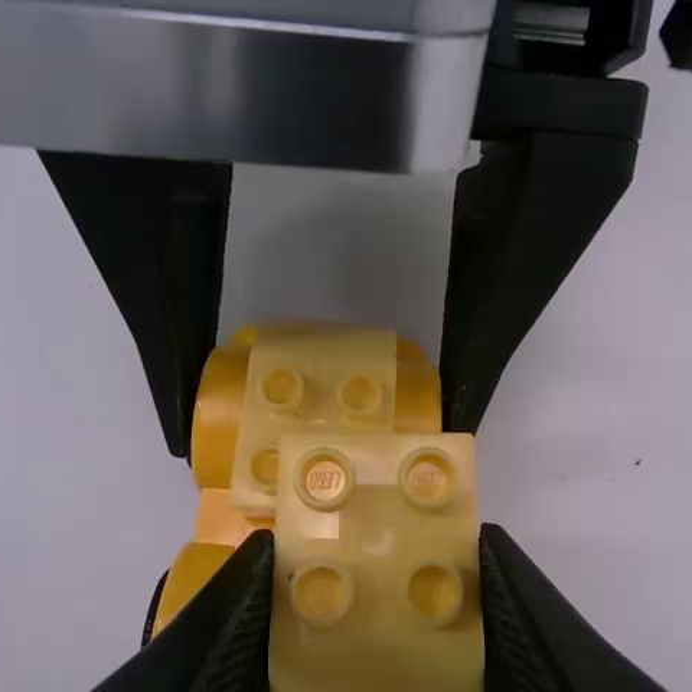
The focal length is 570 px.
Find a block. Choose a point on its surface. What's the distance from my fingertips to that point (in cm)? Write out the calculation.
Where the fingertips would meet: at (379, 560), depth ≈ 9.5 cm
Block: at (375, 611), depth ≈ 8.2 cm
Forward = object depth − fingertip depth = 8.2 − 9.5 = -1.3 cm
Right of the fingertips ≈ -0.1 cm
Down from the fingertips ≈ 0.3 cm
Distance = √(forward² + right² + down²) = √((-1.3)² + (-0.1)² + 0.3²) = 1.3 cm
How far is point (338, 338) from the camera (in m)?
0.123
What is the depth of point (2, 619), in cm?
13.1
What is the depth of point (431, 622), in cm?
8.1
